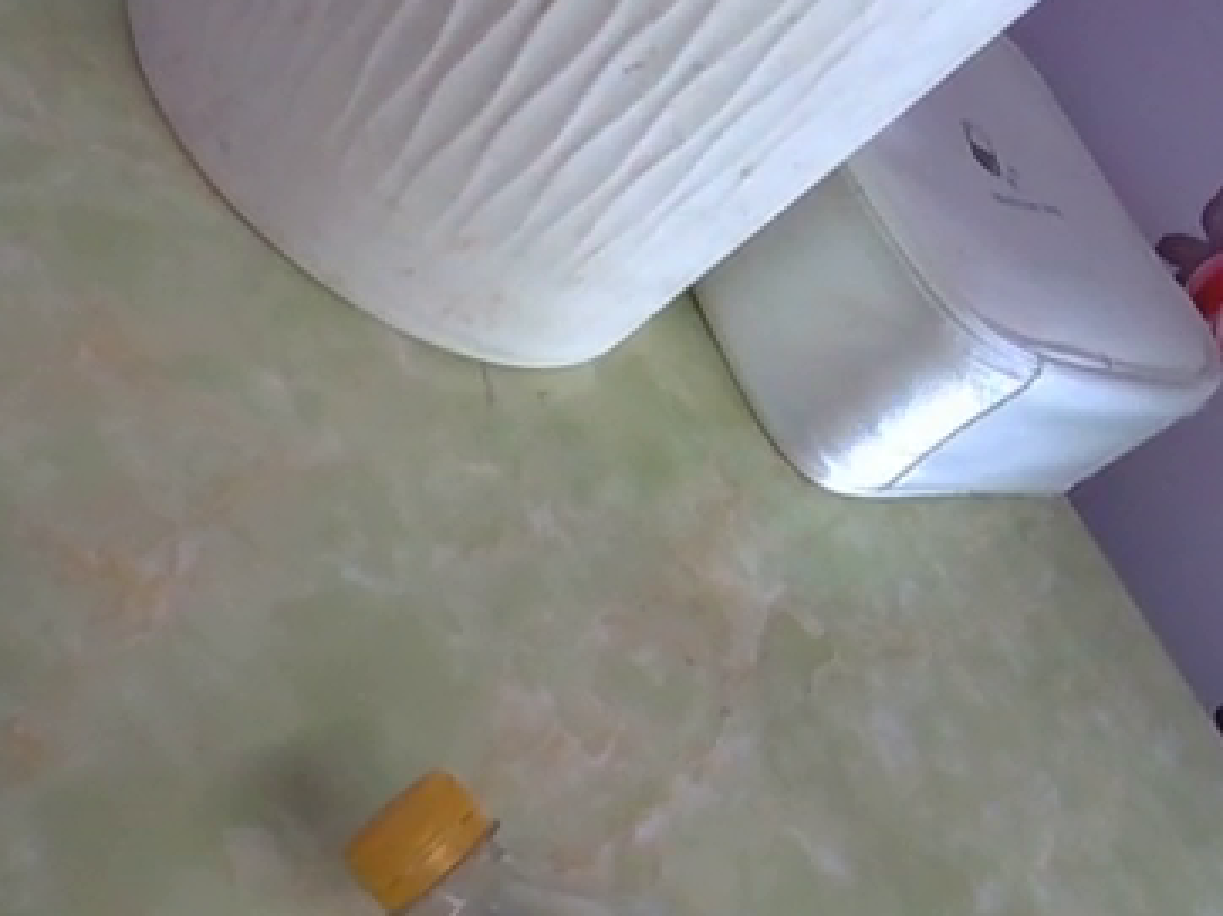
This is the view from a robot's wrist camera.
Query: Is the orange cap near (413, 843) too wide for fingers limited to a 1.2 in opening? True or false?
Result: False.
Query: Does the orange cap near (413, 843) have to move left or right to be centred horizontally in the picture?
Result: right
